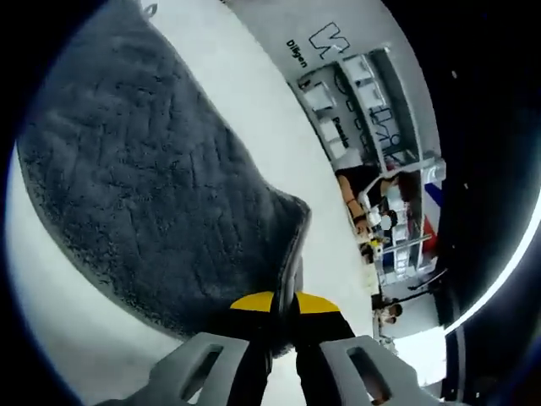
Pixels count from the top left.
distance from camera to the spot at (254, 66) (inches):
13.0
closer: the spot at (396, 192) or the spot at (371, 215):
spot at (371, 215)
distance camera to the spot at (178, 242) (inches):
3.5
the spot at (252, 278) depth (inches):
4.8
3D dist the spot at (371, 215) to the spot at (379, 79) (inches):
82.7
